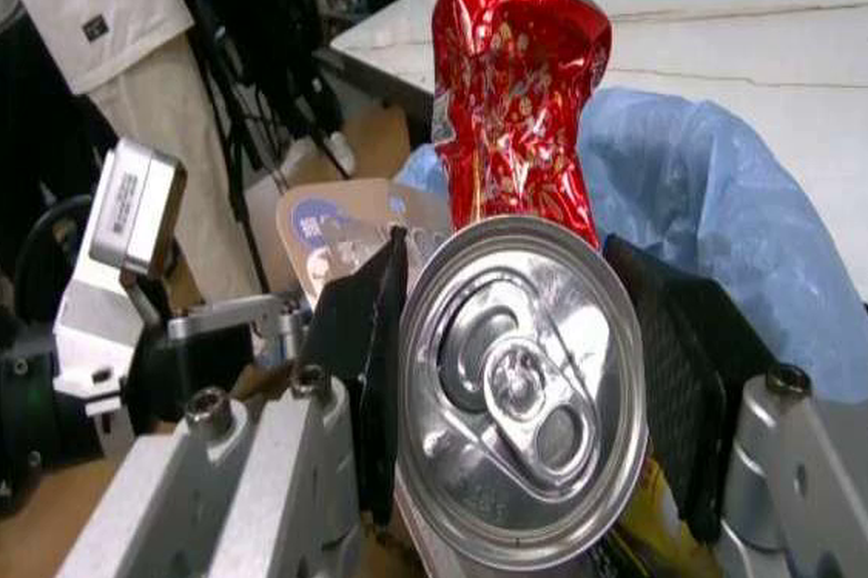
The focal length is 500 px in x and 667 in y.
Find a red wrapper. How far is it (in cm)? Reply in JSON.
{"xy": [518, 39], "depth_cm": 14.5}
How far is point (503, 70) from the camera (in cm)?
14.7
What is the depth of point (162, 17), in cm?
98.4
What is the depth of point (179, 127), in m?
1.062
